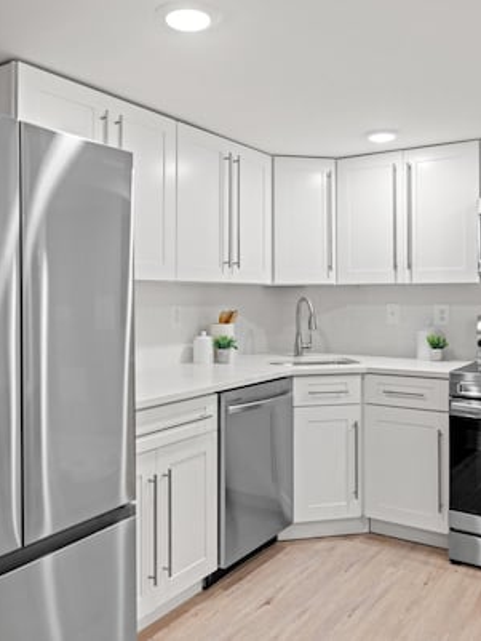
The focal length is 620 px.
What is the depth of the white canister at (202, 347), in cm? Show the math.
Endpoints: (203, 330), (202, 364)
Physical size ≈ 19.3 cm
Size in the image = √((203 - 202)² + (364 - 330)²) = 34 px
Depth = focal length × physical size / size in the image = 620 × 19.3 / 34 = 351.9 cm
